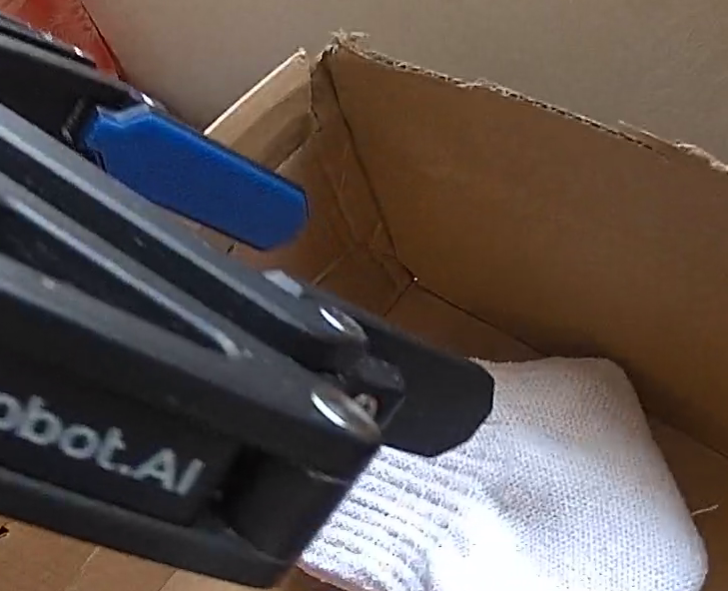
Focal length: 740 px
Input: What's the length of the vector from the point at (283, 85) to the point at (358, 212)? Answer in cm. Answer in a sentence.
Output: As the crow flies, the point at (283, 85) to the point at (358, 212) is 5.6 centimeters.
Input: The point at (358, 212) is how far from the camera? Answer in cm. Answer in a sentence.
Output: Seen from the camera, the point at (358, 212) lies at a depth of 23.8 centimeters.
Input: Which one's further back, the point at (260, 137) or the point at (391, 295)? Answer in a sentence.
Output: Between the point at (391, 295) and the point at (260, 137), the one that lies farther from the camera is the point at (391, 295).
